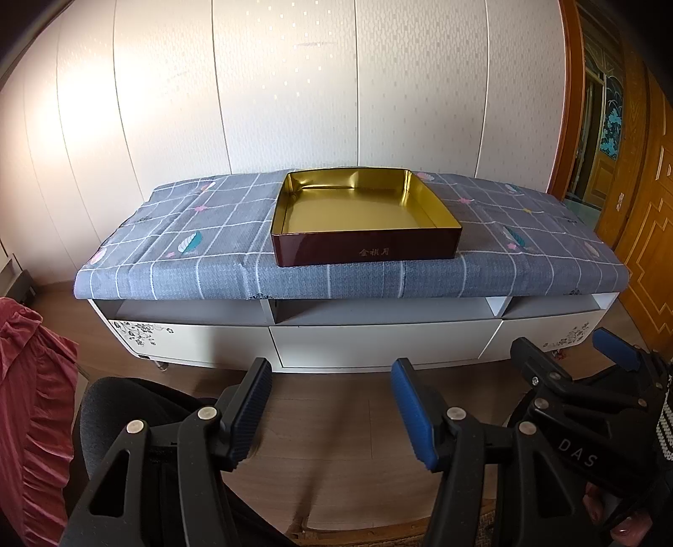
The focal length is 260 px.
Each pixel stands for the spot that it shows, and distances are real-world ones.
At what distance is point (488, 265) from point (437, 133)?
20.42 inches

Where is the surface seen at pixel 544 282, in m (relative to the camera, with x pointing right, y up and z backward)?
(0.399, 0.019, -0.363)

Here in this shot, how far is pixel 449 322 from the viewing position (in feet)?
1.594

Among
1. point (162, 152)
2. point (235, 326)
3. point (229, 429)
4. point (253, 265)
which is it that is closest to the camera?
point (229, 429)

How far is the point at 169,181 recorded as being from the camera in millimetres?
729

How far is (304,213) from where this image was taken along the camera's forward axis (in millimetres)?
481

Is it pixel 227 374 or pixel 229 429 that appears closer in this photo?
pixel 229 429

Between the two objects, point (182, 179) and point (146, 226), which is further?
point (182, 179)

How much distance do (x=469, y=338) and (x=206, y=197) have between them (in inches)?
29.67

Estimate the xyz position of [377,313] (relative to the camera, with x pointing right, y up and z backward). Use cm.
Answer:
(9.0, -4.2, -50.6)

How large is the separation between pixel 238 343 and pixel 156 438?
0.498m

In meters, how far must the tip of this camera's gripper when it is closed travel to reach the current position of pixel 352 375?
0.608

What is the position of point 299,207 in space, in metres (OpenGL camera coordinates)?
(-0.065, 0.171, -0.503)

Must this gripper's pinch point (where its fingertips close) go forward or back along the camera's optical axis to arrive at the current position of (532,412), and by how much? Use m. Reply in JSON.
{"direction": "back", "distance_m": 0.056}

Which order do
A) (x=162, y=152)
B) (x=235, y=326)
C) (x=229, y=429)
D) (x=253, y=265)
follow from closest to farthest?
1. (x=229, y=429)
2. (x=253, y=265)
3. (x=235, y=326)
4. (x=162, y=152)

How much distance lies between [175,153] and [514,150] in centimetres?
115.4

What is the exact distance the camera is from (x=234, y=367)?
603mm

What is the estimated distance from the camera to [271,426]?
0.595 meters

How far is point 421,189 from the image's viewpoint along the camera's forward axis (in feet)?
1.579

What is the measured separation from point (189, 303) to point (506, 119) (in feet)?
3.527

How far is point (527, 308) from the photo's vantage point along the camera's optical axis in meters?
0.485

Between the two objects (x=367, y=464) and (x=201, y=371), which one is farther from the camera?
(x=201, y=371)

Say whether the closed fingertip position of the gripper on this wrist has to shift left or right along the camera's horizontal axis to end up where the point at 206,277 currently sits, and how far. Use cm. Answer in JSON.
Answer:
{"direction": "left", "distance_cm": 20.2}

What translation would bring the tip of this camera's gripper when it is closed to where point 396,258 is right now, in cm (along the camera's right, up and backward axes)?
(9.5, 8.4, -23.3)

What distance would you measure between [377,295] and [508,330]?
372 millimetres

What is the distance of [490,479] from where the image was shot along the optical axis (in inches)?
16.99

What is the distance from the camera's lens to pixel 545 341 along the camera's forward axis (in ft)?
1.747
